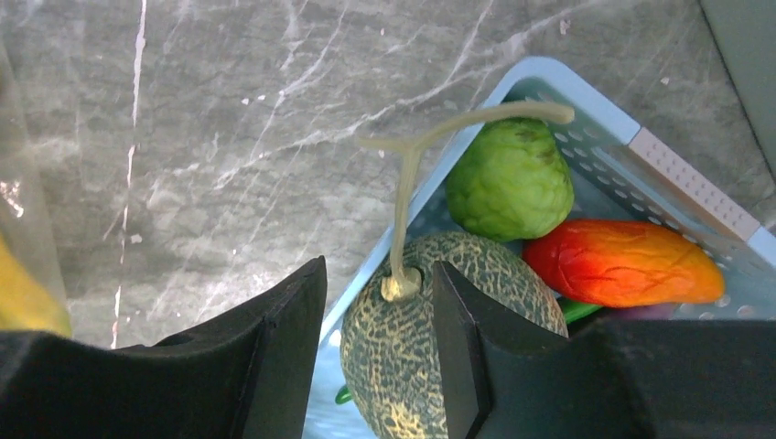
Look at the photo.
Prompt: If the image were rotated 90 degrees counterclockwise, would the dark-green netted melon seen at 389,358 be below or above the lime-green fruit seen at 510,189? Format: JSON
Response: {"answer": "below"}

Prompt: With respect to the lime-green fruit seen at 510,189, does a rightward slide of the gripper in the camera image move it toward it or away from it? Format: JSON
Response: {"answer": "toward it"}

